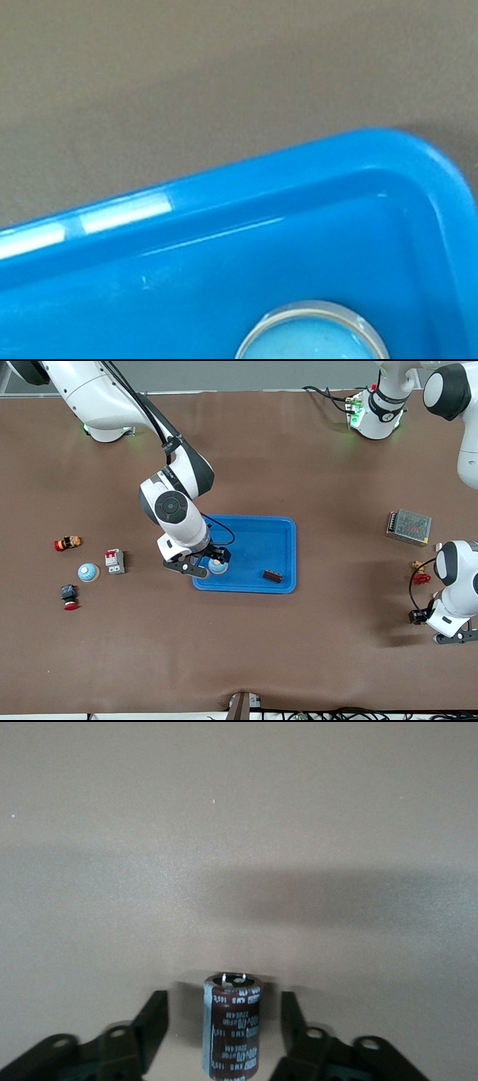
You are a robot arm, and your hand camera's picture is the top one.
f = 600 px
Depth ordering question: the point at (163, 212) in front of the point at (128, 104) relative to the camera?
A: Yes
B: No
A
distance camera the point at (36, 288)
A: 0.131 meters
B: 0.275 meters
B
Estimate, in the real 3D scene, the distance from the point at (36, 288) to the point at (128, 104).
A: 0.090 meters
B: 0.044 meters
A
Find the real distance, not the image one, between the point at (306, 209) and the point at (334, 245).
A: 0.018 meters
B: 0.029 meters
A
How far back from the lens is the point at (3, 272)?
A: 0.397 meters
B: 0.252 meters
B
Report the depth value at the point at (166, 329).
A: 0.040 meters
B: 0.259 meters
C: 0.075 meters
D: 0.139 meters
B
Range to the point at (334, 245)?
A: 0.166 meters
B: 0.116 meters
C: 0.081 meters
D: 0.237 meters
D
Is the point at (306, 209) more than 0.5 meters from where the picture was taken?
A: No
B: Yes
A
